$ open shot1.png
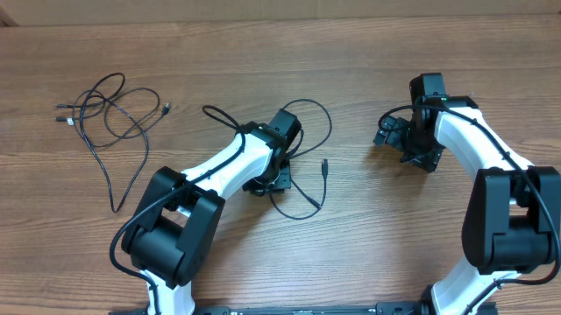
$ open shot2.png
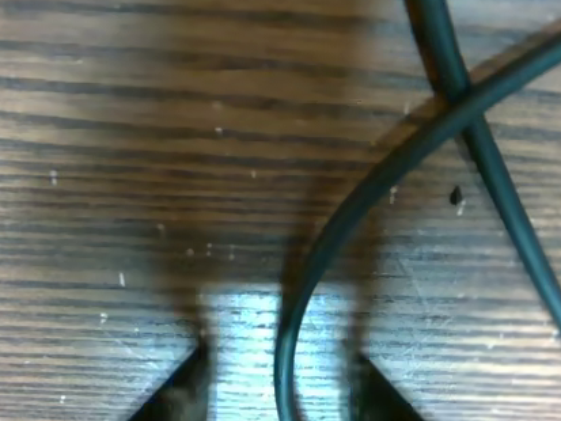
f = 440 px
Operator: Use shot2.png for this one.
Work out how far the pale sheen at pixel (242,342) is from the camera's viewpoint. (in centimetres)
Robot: 9.3 centimetres.
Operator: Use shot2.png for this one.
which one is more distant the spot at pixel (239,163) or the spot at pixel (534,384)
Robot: The spot at pixel (534,384).
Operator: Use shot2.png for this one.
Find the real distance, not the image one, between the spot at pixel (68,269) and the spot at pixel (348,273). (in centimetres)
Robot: 5.4 centimetres.
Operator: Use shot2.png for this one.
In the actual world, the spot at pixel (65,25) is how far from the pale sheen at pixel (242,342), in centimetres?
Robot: 6.7 centimetres.
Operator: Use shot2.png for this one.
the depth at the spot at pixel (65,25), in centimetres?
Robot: 6.6 centimetres.
